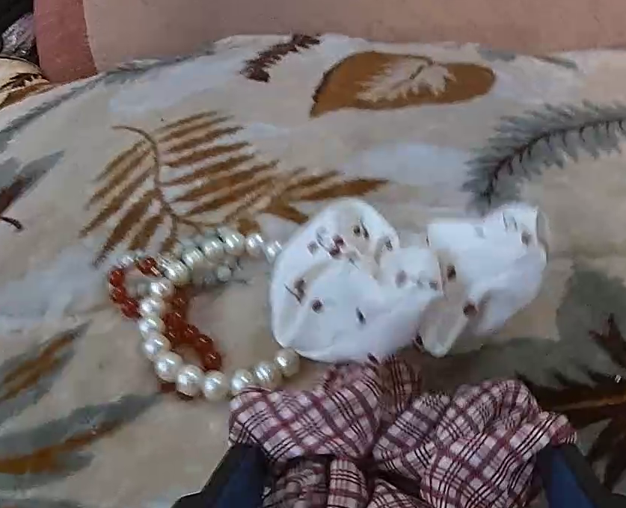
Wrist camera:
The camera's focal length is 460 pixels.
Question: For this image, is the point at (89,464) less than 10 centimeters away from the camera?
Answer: No

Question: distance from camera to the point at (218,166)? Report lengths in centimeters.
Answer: Looks like 24.7 centimeters.

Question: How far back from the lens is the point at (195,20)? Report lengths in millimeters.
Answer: Looks like 432 millimeters.

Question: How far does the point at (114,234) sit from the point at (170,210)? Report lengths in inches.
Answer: Around 1.2 inches.

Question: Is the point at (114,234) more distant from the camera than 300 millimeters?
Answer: No

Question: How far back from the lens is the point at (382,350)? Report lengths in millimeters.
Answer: 119 millimeters, roughly.

